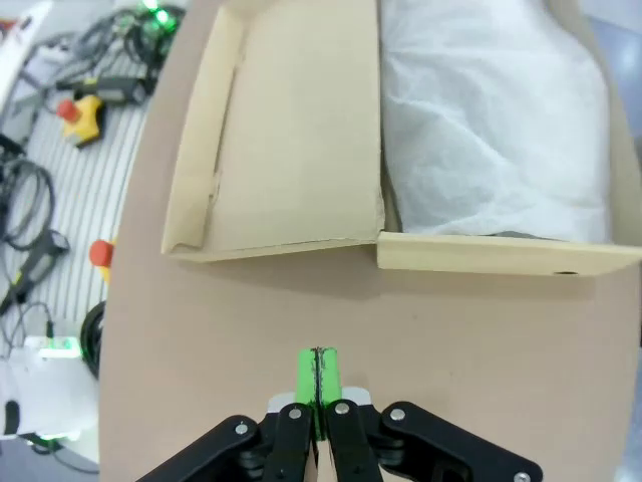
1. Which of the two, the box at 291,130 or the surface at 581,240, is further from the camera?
the box at 291,130
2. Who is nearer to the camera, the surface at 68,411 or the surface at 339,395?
the surface at 339,395
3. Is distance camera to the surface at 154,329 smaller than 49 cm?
yep
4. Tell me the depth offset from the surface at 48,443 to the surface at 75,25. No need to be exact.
about 28 cm
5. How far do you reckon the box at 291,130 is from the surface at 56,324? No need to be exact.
about 55 cm
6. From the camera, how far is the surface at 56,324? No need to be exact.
about 52 cm
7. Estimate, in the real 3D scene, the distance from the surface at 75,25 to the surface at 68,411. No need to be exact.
about 99 cm
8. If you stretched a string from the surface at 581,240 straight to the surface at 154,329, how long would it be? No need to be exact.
about 41 cm
